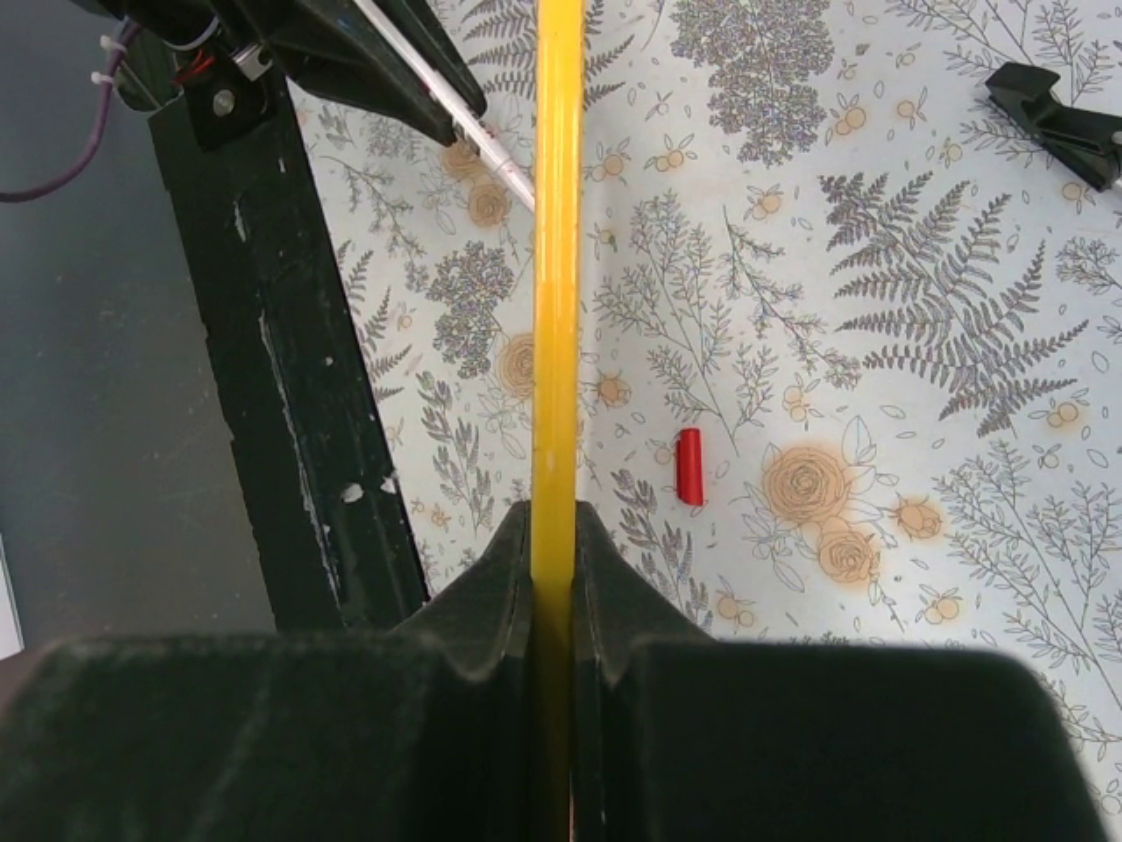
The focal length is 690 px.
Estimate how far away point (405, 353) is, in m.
0.444
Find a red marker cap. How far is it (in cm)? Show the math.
Pixel: (691, 474)
Endpoints: (690, 428), (690, 504)
Size in pixels = 504 - 428 = 76 px
Physical size ~ 4.1 cm
Distance = focal length * physical size / size in pixels = 690 * 4.1 / 76 = 37.2 cm
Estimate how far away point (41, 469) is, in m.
0.557
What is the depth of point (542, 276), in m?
0.095
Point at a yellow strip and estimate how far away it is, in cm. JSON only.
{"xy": [547, 583], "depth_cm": 10.1}
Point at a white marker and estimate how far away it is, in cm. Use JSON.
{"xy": [493, 153], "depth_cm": 25.3}
